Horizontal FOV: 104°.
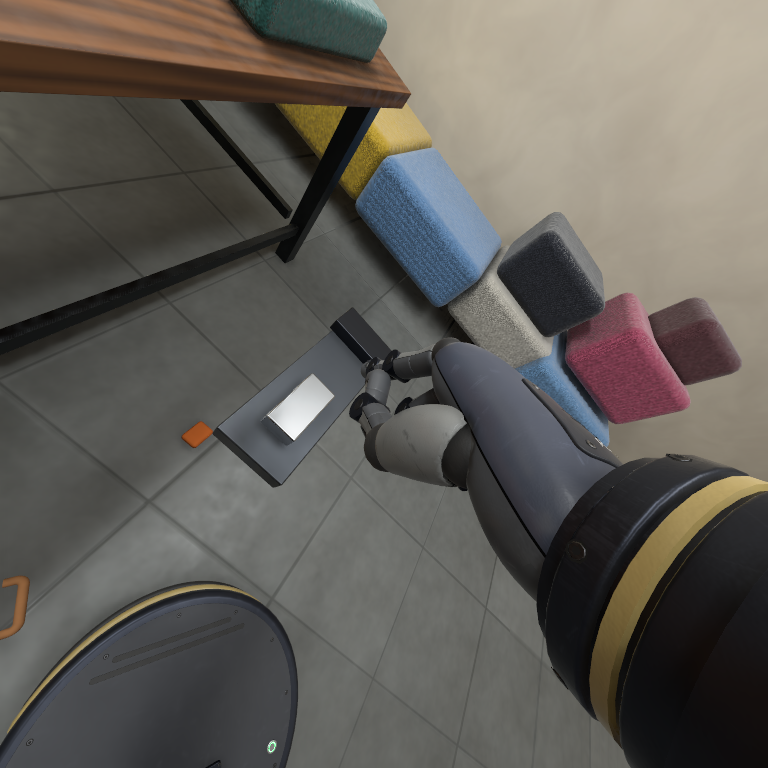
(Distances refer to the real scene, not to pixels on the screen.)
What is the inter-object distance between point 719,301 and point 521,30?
6.828 ft

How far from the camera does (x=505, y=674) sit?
56.84 inches

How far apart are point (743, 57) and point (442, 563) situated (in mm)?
2835

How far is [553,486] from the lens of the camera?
7.0 centimetres

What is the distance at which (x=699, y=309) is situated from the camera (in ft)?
5.07

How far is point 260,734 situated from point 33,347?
117.3cm

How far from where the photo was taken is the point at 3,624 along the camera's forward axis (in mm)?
674

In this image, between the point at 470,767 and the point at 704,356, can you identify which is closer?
the point at 470,767

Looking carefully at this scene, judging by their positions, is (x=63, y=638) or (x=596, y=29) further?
(x=596, y=29)

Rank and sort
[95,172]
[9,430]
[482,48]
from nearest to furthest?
[9,430], [95,172], [482,48]

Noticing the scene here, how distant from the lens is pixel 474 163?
7.049 feet

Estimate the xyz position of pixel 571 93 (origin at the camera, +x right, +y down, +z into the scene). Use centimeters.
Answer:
(109.6, -169.8, 174.5)

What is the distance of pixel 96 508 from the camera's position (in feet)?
2.70

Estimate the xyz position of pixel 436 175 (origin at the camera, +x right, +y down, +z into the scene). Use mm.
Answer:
(307, -1221, 1749)

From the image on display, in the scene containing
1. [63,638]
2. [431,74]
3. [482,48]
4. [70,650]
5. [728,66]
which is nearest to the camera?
[70,650]

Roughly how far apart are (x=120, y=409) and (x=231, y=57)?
948 millimetres

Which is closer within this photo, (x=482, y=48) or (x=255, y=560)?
(x=255, y=560)

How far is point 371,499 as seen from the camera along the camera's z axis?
4.414 feet

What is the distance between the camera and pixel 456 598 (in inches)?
56.31

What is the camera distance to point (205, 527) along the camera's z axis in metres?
0.95

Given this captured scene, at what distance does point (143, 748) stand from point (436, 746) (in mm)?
1107

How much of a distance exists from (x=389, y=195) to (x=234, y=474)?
4.998 feet

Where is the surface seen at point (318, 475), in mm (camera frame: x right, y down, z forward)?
(-271, 379, 1237)
